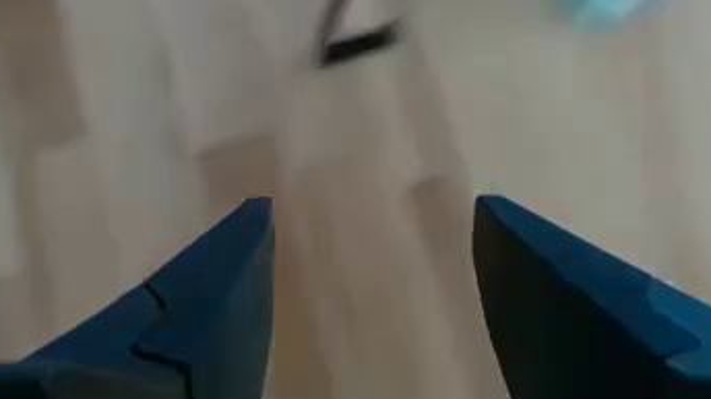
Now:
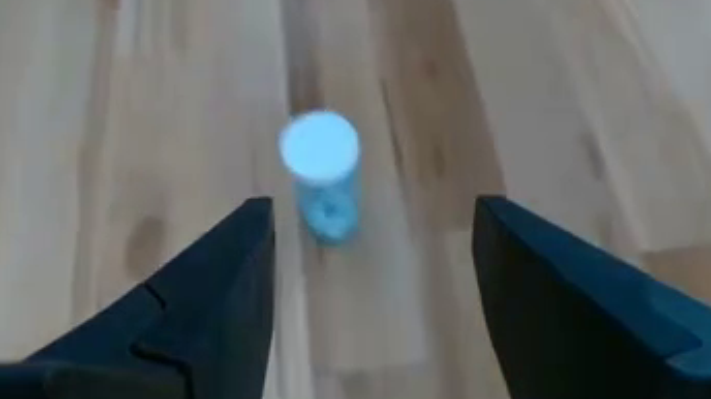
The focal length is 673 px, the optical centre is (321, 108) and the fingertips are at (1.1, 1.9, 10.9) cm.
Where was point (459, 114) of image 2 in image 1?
[42, 38]
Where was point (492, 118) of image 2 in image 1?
[74, 40]
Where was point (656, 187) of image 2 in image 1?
[213, 93]
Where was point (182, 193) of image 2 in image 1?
out of view
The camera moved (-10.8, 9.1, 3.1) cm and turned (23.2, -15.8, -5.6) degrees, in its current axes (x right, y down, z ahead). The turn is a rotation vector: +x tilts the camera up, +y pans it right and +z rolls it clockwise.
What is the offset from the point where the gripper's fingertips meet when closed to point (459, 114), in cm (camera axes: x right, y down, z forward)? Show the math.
Same point in image 1: (42, 38)
Lens distortion: small
Without the rotation = (42, 38) rotated by (-23.2, 15.8, 5.6) degrees = (232, 296)
Disparity in x = 232 - 459 = -227 px
Pixels from centre = 232 - 321 = -89 px
Depth = (focal length · move right - pixels from centre · move ahead) / disparity = (673 · (-10.8) - (-89) · 3.1) / (-227) = (-7268.4 - (-275.9)) / (-227) = -6992.5 / (-227) = 30.8 cm
Right of the camera = (x - centre x) · depth / focal length = (459 - 321) · 30.8 / 673 = 6.3 cm
Down from the camera = (y - centre y) · depth / focal length = (114 - 108) · 30.8 / 673 = 0.3 cm
From the fingertips = (right, down, depth) - fingertips = (6.3, 0.3, 30.8) - (1.1, 1.9, 10.9) = (5.2, -1.6, 19.9) cm
Between the fingers? no
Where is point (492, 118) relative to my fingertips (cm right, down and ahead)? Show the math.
Same point in image 1: (74, 40)
Lens distortion: small
Without the rotation = (74, 40) rotated by (-23.2, 15.8, 5.6) degrees = (261, 302)
Disparity in x = 261 - 492 = -231 px
Pixels from centre = 261 - 321 = -60 px
Depth = (focal length · move right - pixels from centre · move ahead) / disparity = (673 · (-10.8) - (-60) · 3.1) / (-231) = (-7268.4 - (-186)) / (-231) = -7082.4 / (-231) = 30.7 cm
Right of the camera = (x - centre x) · depth / focal length = (492 - 321) · 30.7 / 673 = 7.8 cm
Down from the camera = (y - centre y) · depth / focal length = (118 - 108) · 30.7 / 673 = 0.5 cm
From the fingertips = (right, down, depth) - fingertips = (7.8, 0.5, 30.7) - (1.1, 1.9, 10.9) = (6.7, -1.4, 19.8) cm
Between the fingers? no
